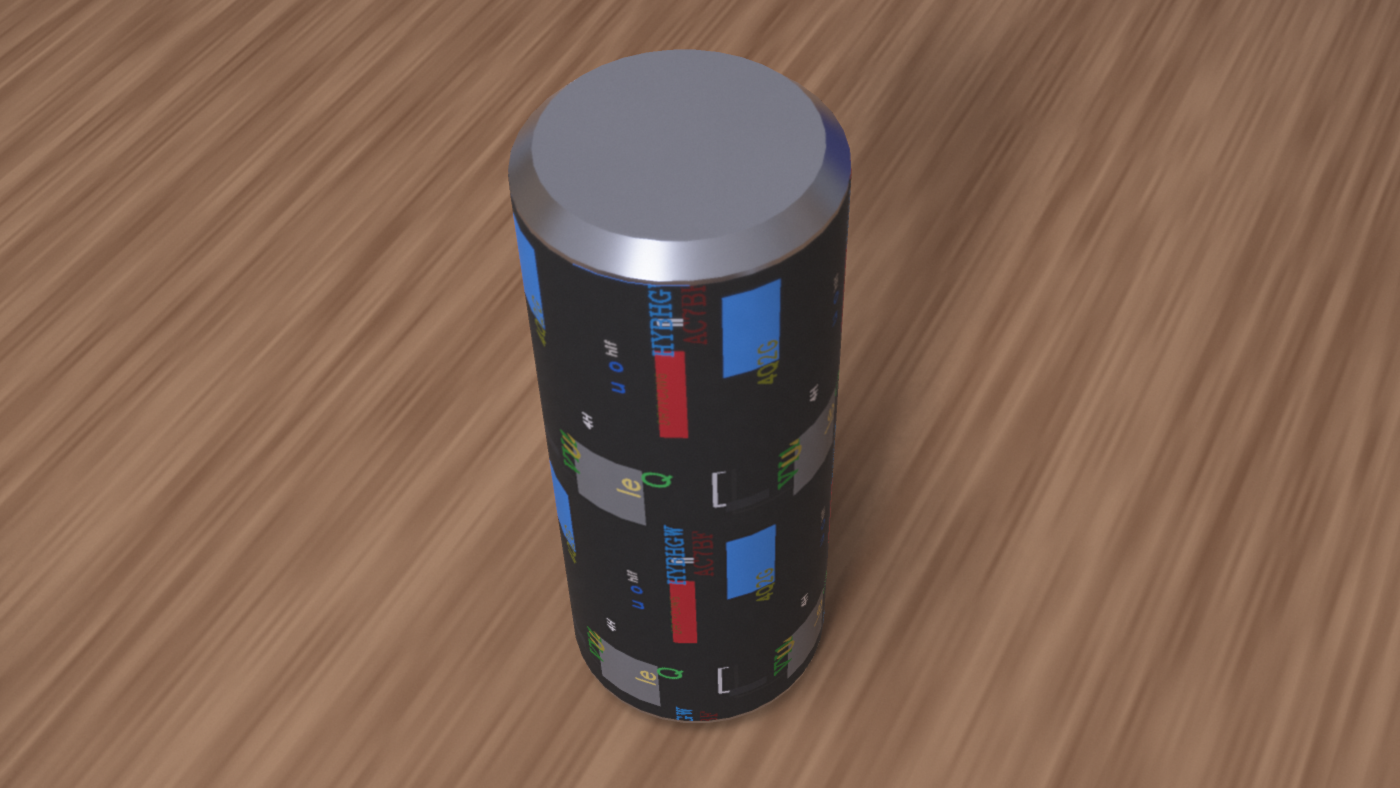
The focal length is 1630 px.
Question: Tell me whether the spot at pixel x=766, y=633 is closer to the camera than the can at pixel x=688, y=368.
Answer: No.

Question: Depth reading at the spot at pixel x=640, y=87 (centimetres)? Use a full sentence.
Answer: The spot at pixel x=640, y=87 lies at roughly 25.8 centimeters from the camera.

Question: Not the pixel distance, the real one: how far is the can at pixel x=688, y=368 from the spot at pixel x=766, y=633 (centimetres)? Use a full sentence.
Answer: distance from the can at pixel x=688, y=368 to the spot at pixel x=766, y=633 is roughly 8.1 centimeters

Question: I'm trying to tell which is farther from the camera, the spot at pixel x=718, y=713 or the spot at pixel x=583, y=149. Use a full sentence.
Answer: Comparing how far the spot at pixel x=718, y=713 and the spot at pixel x=583, y=149 are from the camera, the farther is the spot at pixel x=718, y=713.

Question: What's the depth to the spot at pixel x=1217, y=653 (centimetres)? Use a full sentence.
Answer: The spot at pixel x=1217, y=653 is at a depth of 34.2 centimeters.

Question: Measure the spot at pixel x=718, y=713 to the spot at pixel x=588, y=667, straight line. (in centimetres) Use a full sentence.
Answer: Measured point to point, the spot at pixel x=718, y=713 and the spot at pixel x=588, y=667 are 3.0 centimeters apart.

